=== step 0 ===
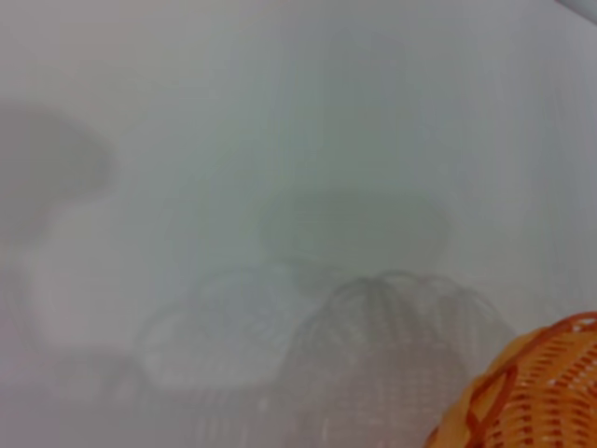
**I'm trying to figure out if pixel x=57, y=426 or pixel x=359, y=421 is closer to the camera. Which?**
pixel x=57, y=426

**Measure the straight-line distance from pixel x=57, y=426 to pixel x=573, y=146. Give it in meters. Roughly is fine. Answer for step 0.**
0.38

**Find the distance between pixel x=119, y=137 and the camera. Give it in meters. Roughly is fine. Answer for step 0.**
0.22

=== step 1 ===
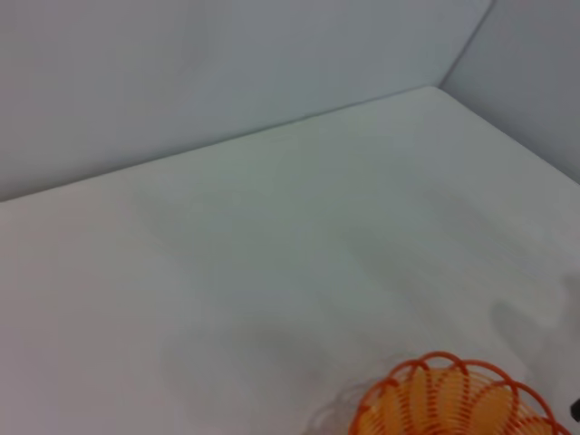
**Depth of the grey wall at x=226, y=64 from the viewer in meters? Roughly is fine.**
0.45

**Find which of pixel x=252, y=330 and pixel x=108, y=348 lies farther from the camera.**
pixel x=252, y=330

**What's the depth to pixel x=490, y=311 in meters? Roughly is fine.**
0.49

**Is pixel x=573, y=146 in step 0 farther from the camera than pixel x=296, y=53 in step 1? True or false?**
False.

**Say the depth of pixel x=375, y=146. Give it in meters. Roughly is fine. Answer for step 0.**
0.30

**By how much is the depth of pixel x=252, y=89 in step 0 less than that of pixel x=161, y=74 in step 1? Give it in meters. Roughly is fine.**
0.14

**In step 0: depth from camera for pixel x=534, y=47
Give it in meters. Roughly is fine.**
0.41

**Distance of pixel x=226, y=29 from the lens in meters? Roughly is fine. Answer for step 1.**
0.42

